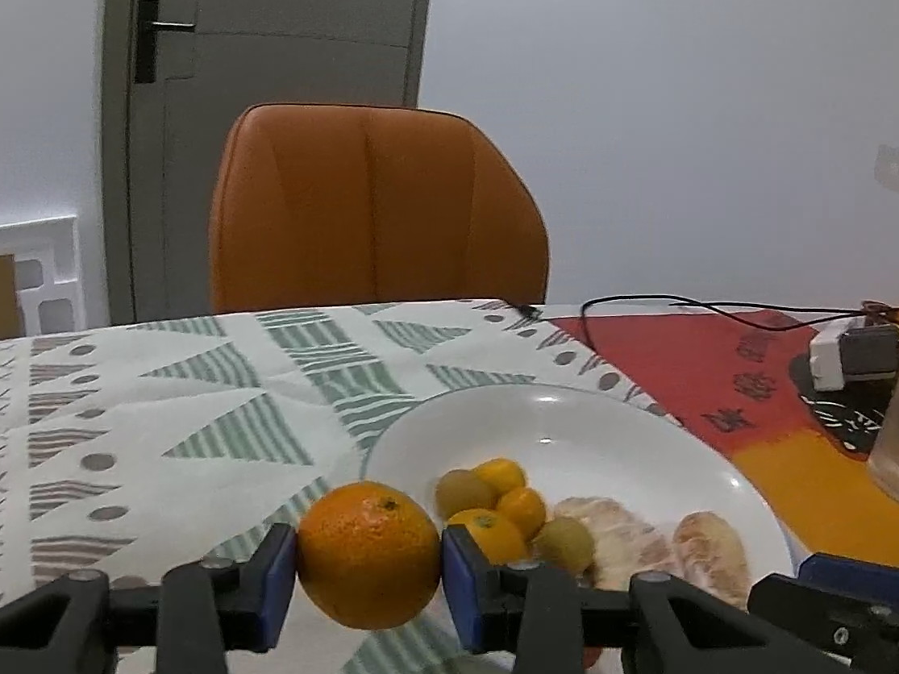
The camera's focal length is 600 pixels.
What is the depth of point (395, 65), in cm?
154.0
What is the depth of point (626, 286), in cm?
104.6
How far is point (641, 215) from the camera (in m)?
0.977
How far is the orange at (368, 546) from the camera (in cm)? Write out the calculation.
True size ~ 3.6 cm
Opposite edges: (368, 482), (368, 629)
Apparent size = 629 - 482 = 147 px
Distance = focal length * true size / apparent size = 600 * 3.6 / 147 = 14.7 cm
